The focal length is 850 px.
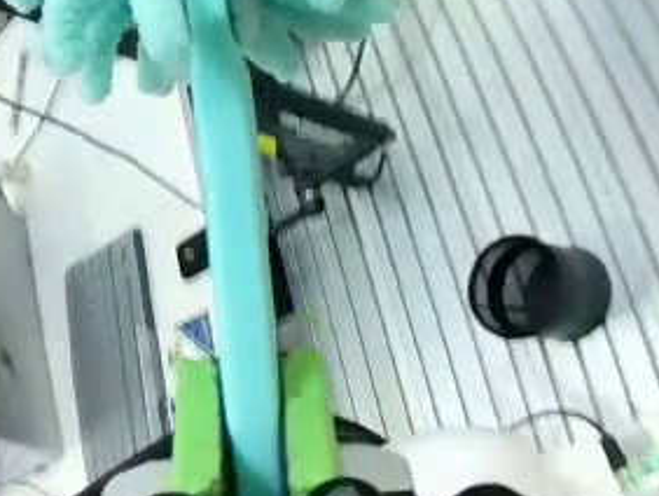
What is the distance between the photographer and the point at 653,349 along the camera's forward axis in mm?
571

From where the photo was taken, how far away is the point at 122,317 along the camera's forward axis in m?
0.967

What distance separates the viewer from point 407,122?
2.477ft

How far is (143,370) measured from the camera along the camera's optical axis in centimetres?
92.1

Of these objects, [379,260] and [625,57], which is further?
[379,260]

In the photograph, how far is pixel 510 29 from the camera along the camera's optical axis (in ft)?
2.237

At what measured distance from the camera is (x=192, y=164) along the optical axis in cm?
91.8

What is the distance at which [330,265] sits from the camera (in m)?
0.788

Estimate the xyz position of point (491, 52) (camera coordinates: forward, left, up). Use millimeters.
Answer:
(692, -138, 160)

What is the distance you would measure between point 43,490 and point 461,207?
668 millimetres

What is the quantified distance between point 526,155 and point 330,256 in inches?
8.60

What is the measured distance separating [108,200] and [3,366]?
243mm

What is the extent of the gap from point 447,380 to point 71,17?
564 mm

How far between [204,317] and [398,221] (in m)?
0.250

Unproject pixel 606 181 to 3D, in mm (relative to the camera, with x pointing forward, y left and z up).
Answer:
(610, -206, 46)

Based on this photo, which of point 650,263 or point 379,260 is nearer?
point 650,263

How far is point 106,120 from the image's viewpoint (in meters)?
1.065

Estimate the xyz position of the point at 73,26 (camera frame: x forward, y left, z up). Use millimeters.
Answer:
(148, 47, 40)

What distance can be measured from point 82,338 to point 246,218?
92.4 cm

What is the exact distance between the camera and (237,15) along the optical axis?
0.468ft
